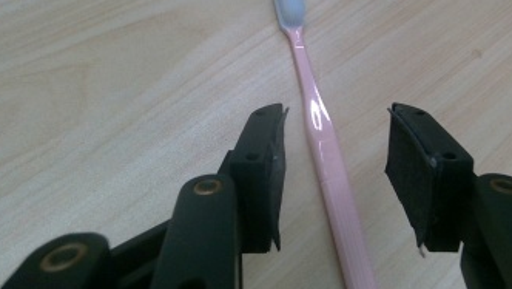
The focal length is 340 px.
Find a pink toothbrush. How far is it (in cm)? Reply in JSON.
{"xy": [318, 119], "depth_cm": 15.8}
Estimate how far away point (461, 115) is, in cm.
17.4
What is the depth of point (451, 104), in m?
0.175
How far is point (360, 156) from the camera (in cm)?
15.8
